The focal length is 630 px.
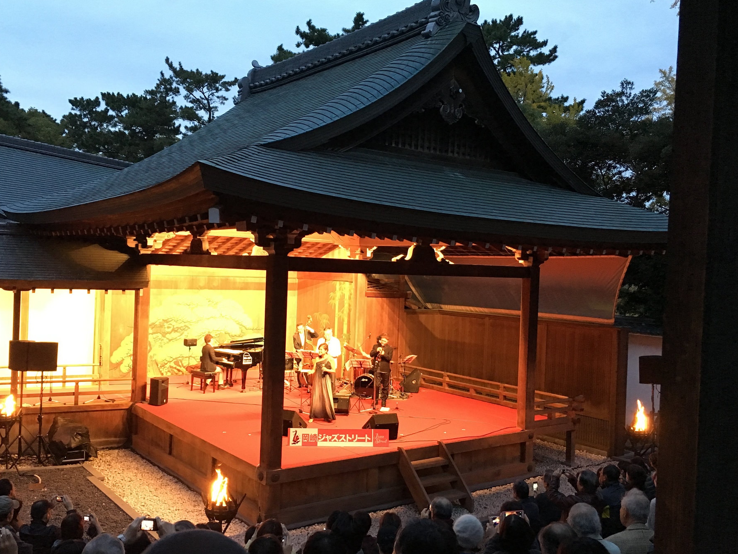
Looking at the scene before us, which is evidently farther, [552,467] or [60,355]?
[60,355]

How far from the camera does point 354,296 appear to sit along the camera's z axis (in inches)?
574

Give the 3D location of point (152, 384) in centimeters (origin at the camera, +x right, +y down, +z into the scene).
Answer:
(-366, 181, 1055)

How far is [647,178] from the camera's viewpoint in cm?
1620

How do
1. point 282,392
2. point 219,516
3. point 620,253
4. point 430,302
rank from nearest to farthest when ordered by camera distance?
point 219,516
point 282,392
point 620,253
point 430,302

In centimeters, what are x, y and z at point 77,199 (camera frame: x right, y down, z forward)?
(-499, -132, 1072)

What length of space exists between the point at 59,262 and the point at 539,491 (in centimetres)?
811

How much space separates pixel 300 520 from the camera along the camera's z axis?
7.45 metres

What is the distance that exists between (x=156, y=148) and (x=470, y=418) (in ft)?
77.2

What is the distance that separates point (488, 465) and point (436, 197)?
4198 mm

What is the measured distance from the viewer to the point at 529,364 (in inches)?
383

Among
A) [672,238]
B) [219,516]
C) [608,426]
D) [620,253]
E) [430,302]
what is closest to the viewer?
[672,238]

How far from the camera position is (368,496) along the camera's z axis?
8.08 meters

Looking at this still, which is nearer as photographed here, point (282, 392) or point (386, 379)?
point (282, 392)

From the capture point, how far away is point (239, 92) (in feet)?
54.2

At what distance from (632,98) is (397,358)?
10.4 m

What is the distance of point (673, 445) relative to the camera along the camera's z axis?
200 cm

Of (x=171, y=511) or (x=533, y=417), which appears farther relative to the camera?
(x=533, y=417)

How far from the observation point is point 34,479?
8254 mm

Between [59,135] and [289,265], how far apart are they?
27.2 meters

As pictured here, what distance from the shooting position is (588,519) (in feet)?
11.9

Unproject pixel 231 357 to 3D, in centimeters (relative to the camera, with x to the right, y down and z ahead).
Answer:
(-278, 163, 1263)

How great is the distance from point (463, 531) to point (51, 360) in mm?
7176
